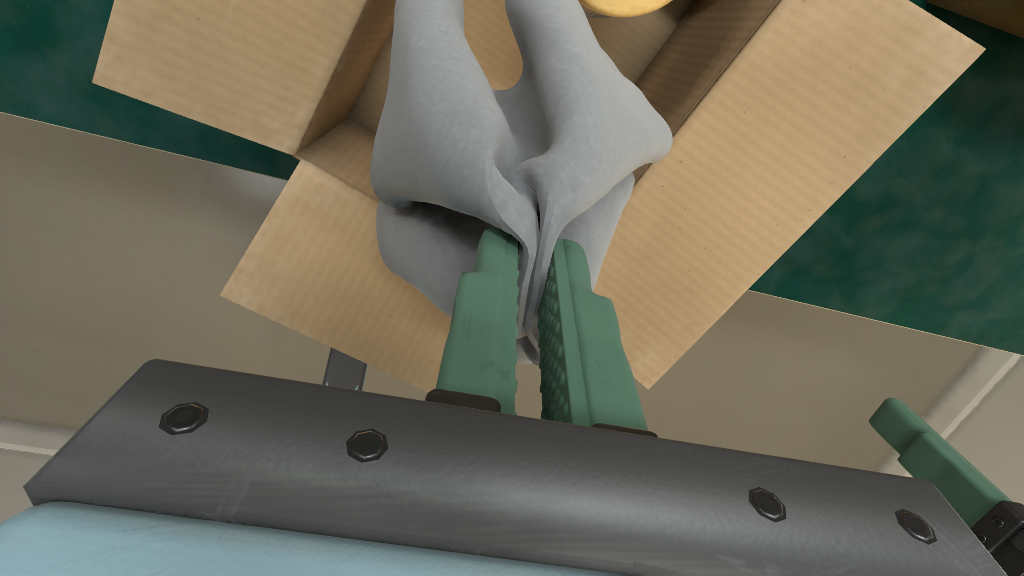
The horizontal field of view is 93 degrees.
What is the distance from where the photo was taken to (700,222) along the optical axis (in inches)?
14.37

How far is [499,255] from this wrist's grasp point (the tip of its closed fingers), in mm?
24

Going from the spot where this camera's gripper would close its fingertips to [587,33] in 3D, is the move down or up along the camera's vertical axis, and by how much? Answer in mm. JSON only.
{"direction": "up", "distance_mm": 90}

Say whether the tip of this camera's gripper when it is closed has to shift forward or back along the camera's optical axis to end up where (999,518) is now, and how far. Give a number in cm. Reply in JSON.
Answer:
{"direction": "forward", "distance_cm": 6.3}

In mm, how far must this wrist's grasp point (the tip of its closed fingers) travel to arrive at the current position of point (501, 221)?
26

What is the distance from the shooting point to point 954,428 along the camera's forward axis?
1692 millimetres

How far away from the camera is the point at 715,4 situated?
16.36 inches

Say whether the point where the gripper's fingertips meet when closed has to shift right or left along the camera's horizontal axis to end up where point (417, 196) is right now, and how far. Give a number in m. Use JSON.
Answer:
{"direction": "left", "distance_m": 0.040}

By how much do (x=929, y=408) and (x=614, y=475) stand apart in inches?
91.03

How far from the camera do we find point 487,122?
14.4 centimetres

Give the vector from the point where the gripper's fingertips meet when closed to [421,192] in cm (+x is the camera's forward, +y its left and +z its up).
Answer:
(2.0, 3.7, 2.5)

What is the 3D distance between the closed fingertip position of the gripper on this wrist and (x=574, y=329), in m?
0.047

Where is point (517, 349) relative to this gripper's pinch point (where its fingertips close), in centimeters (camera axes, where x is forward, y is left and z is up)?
(9.3, 0.2, -3.9)

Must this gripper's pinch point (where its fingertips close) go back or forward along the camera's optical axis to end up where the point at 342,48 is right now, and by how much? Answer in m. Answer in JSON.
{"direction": "forward", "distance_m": 0.171}

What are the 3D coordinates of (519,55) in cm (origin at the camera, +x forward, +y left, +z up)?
(47.7, -0.7, 22.5)

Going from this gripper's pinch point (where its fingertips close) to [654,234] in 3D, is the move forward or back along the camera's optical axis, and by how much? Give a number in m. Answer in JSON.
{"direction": "forward", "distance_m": 0.226}

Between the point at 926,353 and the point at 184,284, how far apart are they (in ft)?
7.711

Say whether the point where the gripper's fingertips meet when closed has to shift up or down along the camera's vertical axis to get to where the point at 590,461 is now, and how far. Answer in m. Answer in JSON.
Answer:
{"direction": "down", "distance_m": 0.030}

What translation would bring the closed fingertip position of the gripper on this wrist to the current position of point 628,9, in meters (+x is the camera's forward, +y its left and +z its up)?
(0.151, -0.067, 0.164)

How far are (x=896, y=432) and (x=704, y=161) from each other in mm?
205
